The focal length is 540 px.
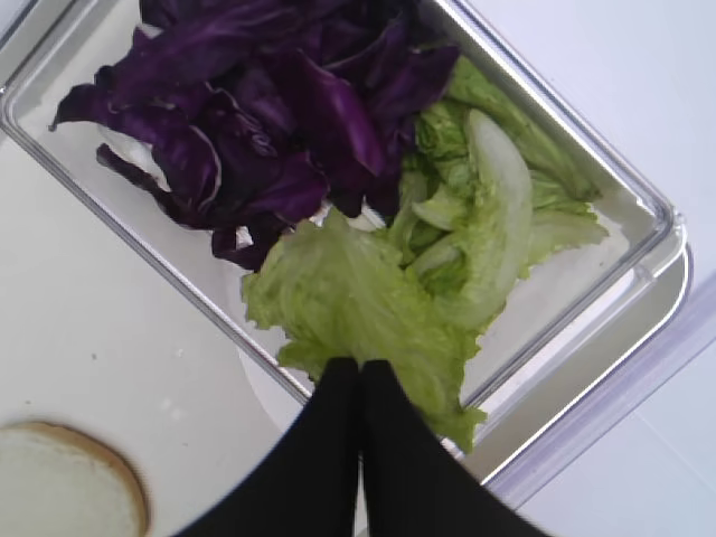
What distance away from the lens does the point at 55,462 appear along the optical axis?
244mm

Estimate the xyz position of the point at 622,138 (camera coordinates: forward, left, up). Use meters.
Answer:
(0.222, -0.106, 0.046)

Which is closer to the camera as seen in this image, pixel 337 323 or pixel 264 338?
pixel 337 323

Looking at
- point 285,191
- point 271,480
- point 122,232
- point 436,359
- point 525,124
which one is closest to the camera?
point 271,480

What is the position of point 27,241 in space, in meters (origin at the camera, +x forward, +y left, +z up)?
(0.243, 0.147, 0.005)

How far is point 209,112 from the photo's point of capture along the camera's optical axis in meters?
0.203

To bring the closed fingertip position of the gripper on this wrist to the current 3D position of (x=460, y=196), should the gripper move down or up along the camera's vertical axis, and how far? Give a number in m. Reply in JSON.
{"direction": "up", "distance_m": 0.046}

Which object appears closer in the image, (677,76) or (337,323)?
(337,323)

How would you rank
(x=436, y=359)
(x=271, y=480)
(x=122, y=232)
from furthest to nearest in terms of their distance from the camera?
1. (x=122, y=232)
2. (x=436, y=359)
3. (x=271, y=480)

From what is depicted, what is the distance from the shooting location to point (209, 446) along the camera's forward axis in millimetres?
252

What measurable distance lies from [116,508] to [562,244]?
0.726 feet

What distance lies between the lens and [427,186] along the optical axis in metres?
0.213

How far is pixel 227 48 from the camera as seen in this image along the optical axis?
0.627 ft

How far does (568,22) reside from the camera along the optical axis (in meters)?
0.217

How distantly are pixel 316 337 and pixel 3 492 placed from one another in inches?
8.03

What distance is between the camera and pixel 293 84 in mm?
197

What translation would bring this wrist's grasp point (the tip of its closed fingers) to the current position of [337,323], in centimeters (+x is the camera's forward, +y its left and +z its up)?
(1.3, 0.5, 0.7)

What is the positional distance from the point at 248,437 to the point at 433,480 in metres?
0.195

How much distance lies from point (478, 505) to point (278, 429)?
0.196 m

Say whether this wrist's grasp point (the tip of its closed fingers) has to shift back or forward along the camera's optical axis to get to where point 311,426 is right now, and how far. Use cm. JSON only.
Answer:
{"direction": "back", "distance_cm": 3.5}

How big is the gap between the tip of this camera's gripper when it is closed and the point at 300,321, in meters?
0.024

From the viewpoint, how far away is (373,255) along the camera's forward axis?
0.439ft

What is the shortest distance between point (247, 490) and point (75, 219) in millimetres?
207

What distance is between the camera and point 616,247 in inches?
7.63

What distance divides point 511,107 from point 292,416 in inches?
6.31

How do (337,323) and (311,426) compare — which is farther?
(337,323)

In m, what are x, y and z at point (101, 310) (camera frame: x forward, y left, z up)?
(0.246, 0.116, -0.026)
